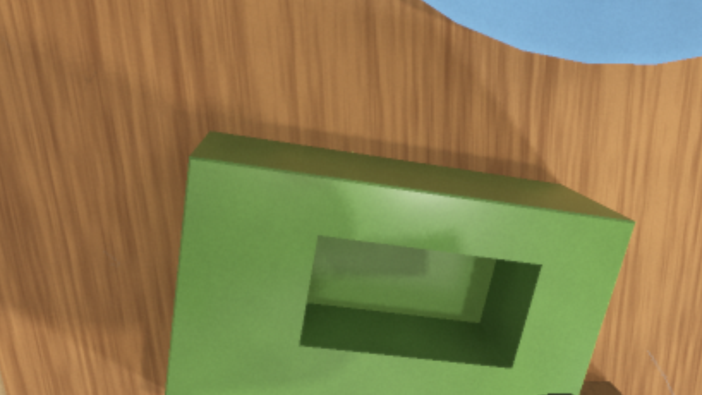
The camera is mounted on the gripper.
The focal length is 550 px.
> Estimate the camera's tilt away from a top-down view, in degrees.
17
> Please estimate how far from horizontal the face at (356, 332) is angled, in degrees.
90
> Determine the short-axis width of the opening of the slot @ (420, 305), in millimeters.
27
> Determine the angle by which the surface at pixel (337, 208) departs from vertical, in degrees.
90
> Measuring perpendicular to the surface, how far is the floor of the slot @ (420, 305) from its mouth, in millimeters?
23
